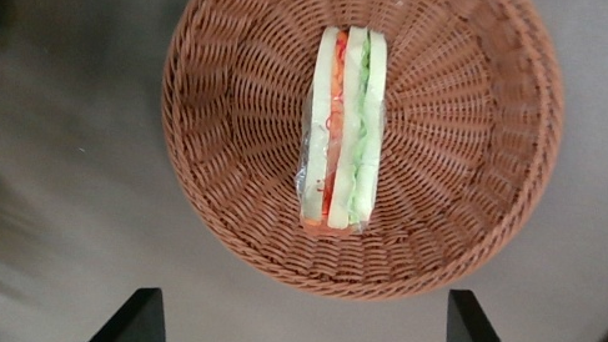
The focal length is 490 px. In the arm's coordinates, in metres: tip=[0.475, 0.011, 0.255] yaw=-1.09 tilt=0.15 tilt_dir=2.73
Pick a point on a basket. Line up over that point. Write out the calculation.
Basket: pixel (467, 23)
Going straight down, the gripper lands at: (353, 159)
Offset right in the picture: about 0.080 m
Offset up in the picture: about 0.085 m
Picture right, in the arm's axes = (cos(yaw), sin(yaw)) = (cos(-1.09), sin(-1.09)) = (0.462, -0.887)
Picture up, in the arm's axes = (-sin(yaw), cos(yaw)) = (0.887, 0.462)
Move = offset right * picture right + offset up * picture up = 0.080 * (0.462, -0.887) + 0.085 * (0.887, 0.462) = (0.112, -0.032) m
New position = tip + move = (0.475, 0.011) + (0.112, -0.032) = (0.587, -0.021) m
Distance to move = sqrt(0.112^2 + (-0.032)^2) = 0.116 m
Lined up already (within 0.02 m)? 0.116 >= 0.02, so no
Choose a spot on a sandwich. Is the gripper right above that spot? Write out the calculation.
Sandwich: pixel (342, 127)
Going straight down, the gripper lands at: (353, 159)
Offset right in the picture: about -0.009 m
Offset up in the picture: about 0.018 m
Picture right, in the arm's axes = (cos(yaw), sin(yaw)) = (cos(-1.09), sin(-1.09)) = (0.462, -0.887)
Picture up, in the arm's axes = (-sin(yaw), cos(yaw)) = (0.887, 0.462)
Move = offset right * picture right + offset up * picture up = -0.009 * (0.462, -0.887) + 0.018 * (0.887, 0.462) = (0.012, 0.016) m
New position = tip + move = (0.475, 0.011) + (0.012, 0.016) = (0.487, 0.027) m
Distance to move = sqrt(0.012^2 + 0.016^2) = 0.02000 m
Lined up (within 0.02 m)? 0.02000 >= 0.02, so no
